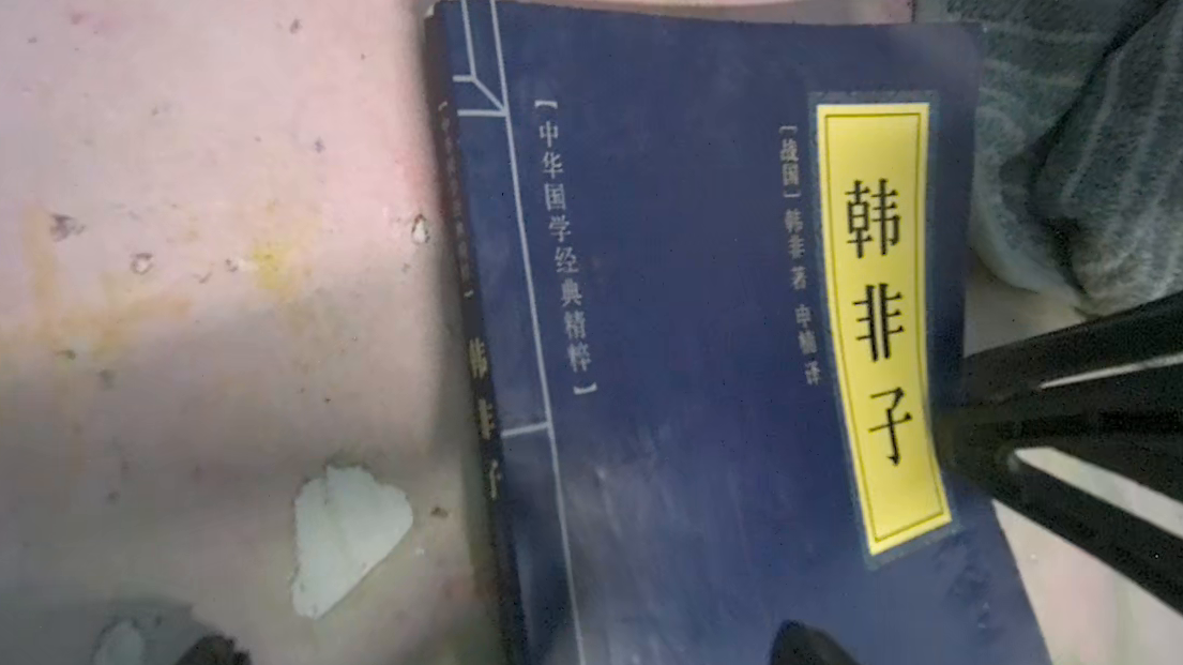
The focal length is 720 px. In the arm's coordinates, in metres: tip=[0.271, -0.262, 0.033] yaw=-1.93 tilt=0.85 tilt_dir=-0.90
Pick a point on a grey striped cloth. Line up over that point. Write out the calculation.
Grey striped cloth: at (1119, 81)
Going straight down, the gripper lands at: (447, 609)
Offset right in the picture ≈ 0.185 m
Offset up in the picture ≈ 0.109 m
Picture right, in the arm's axes = (cos(yaw), sin(yaw)) = (cos(-1.93), sin(-1.93)) = (-0.352, -0.936)
Picture up, in the arm's axes = (-sin(yaw), cos(yaw)) = (0.936, -0.352)
Move = offset right × picture right + offset up × picture up = 0.185 × (-0.352, -0.936) + 0.109 × (0.936, -0.352) = (0.037, -0.212) m
Goal = tip + move = (0.271, -0.262) + (0.037, -0.212) = (0.308, -0.474) m
Distance to move = √(0.037² + (-0.212)²) = 0.215 m
Lined up before moving (within 0.02 m)? 0.215 ≥ 0.02, so no
